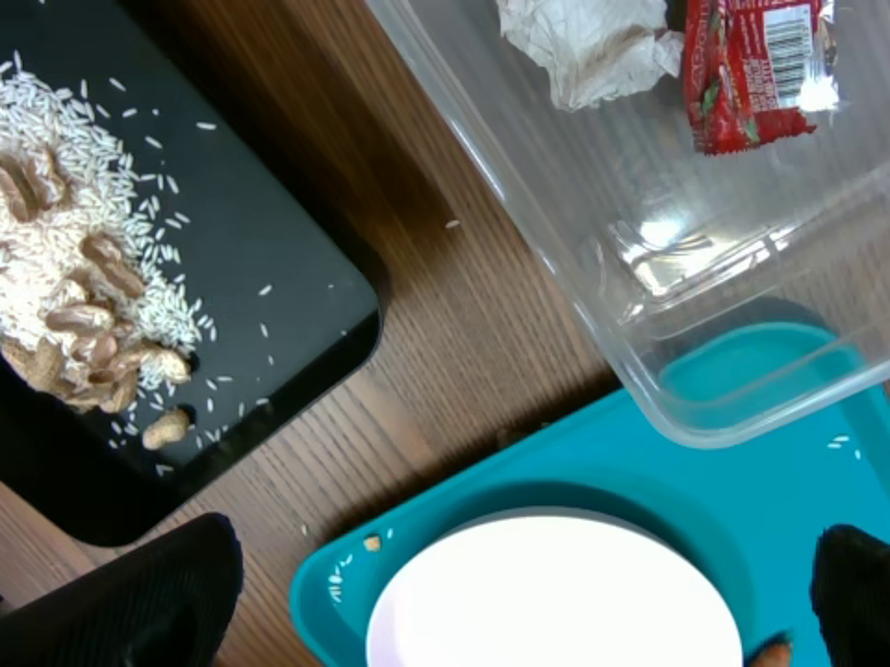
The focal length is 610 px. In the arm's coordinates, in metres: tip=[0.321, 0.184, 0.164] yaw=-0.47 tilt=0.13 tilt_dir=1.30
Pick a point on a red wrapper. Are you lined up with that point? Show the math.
Red wrapper: at (755, 52)
Where the gripper would land: (537, 282)
Error right in the picture ≈ 0.071 m
Error up in the picture ≈ 0.087 m
Picture right, in the arm's axes = (cos(yaw), sin(yaw)) = (cos(-0.47), sin(-0.47)) = (0.892, -0.453)
Picture up, in the arm's axes = (-sin(yaw), cos(yaw)) = (0.453, 0.892)
Move = error right * picture right + error up * picture up = 0.071 * (0.892, -0.453) + 0.087 * (0.453, 0.892) = (0.103, 0.045) m
Target = tip + move = (0.321, 0.184) + (0.103, 0.045) = (0.424, 0.229) m
Distance to move = sqrt(0.103^2 + 0.045^2) = 0.112 m
Lined up (within 0.02 m)? 0.112 >= 0.02, so no
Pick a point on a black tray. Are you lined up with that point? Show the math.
Black tray: at (253, 243)
Where the gripper would land: (537, 282)
Error right in the picture ≈ -0.120 m
Error up in the picture ≈ 0.015 m
Picture right, in the arm's axes = (cos(yaw), sin(yaw)) = (cos(-0.47), sin(-0.47)) = (0.892, -0.453)
Picture up, in the arm's axes = (-sin(yaw), cos(yaw)) = (0.453, 0.892)
Move = error right * picture right + error up * picture up = -0.120 * (0.892, -0.453) + 0.015 * (0.453, 0.892) = (-0.100, 0.068) m
Target = tip + move = (0.321, 0.184) + (-0.100, 0.068) = (0.221, 0.252) m
Distance to move = sqrt((-0.100)^2 + 0.068^2) = 0.121 m
Lined up (within 0.02 m)? 0.121 >= 0.02, so no
